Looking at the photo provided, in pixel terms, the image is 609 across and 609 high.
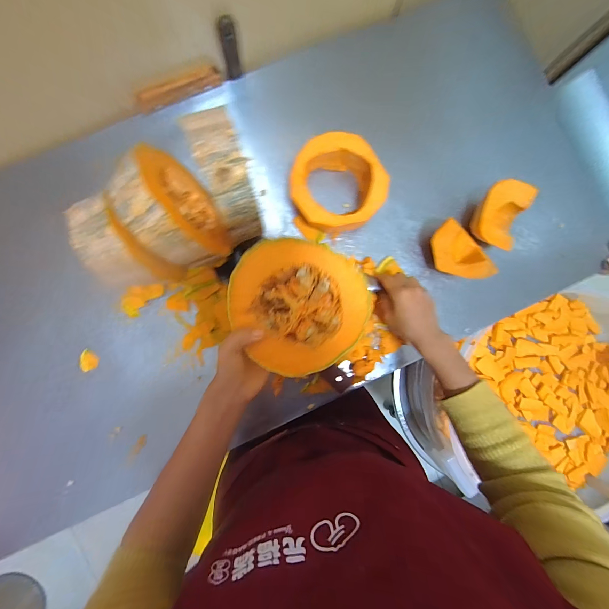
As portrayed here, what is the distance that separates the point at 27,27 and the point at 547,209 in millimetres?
1191

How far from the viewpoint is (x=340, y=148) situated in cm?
43.6

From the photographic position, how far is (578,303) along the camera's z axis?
65.4 centimetres

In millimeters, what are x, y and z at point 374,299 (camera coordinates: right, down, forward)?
(122, -8, 471)

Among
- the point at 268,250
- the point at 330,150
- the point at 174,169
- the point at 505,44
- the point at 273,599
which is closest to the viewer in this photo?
the point at 273,599

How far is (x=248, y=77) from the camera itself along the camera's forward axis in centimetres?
50.3

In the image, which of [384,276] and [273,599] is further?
[384,276]

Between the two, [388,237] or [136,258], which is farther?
[388,237]

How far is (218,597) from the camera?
151 mm

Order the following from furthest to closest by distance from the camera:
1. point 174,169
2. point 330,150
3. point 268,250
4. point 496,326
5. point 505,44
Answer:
point 496,326 → point 505,44 → point 330,150 → point 174,169 → point 268,250

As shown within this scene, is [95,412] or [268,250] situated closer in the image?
[268,250]

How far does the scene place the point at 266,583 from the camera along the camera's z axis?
0.502 ft

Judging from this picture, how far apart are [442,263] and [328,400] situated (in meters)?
0.30

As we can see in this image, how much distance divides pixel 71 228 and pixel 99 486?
1.373ft

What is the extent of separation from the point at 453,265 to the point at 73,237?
0.56 meters

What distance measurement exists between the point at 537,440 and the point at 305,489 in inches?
27.75

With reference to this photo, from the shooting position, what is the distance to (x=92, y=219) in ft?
1.09

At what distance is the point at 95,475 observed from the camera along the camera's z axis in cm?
45.5

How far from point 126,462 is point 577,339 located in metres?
0.99

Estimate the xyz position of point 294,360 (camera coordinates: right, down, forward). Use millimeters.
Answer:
(-11, 63, 301)

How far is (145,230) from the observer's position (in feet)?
1.09

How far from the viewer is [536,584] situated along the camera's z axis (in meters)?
0.17

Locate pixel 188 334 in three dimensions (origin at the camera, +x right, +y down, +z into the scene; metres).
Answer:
(-0.199, 0.051, 0.463)
